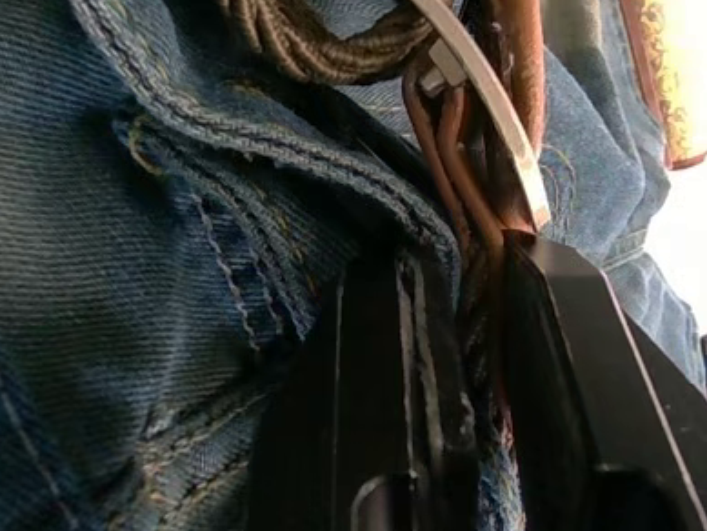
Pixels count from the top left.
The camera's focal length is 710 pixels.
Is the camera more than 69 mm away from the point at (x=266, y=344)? yes
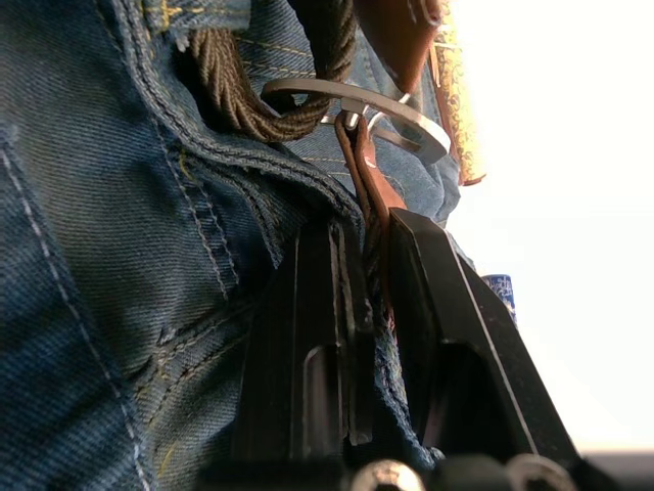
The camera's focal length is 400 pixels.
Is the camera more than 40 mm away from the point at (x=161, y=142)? yes
